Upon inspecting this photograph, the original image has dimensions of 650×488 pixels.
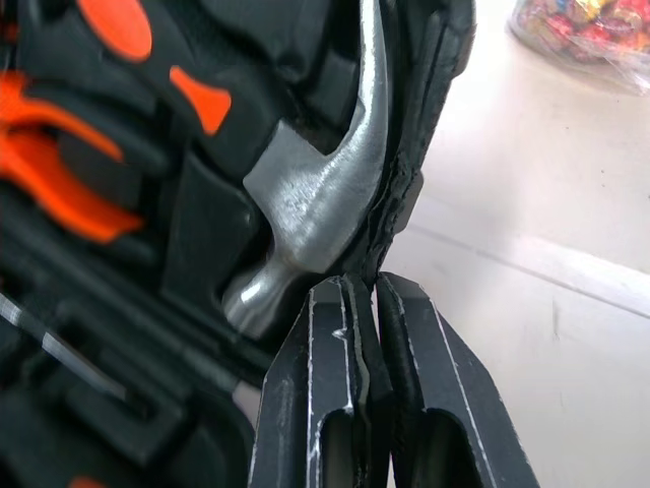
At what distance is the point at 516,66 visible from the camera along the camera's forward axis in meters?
0.301

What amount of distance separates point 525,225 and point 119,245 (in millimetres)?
189

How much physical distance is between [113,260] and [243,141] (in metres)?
0.078

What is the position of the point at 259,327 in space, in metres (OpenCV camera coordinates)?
(-0.019, 0.025, 0.120)

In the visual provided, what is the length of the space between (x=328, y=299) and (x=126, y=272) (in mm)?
95

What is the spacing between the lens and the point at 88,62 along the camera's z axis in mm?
118

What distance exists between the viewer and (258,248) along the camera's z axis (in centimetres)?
11.3

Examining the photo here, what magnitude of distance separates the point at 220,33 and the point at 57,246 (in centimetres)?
11.0

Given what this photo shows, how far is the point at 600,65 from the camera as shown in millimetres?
275

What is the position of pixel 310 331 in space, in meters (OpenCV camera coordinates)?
(-0.002, 0.015, 0.069)

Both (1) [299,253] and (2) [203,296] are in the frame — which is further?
(2) [203,296]

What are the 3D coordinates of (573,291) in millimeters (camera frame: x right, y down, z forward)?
(116, 21, 183)

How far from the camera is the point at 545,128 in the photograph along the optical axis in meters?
0.255

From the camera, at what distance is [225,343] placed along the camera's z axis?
131mm

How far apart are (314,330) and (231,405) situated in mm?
71

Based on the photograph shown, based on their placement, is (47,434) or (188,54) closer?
(188,54)

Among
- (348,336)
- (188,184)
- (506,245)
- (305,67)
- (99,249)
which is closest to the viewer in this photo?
(348,336)

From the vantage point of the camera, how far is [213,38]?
0.316 ft

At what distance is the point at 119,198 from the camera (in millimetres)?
141

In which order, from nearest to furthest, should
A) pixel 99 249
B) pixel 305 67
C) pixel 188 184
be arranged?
pixel 305 67 < pixel 188 184 < pixel 99 249

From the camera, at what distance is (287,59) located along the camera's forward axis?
93mm

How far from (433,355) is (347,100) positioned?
59mm

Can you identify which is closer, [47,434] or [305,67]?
[305,67]
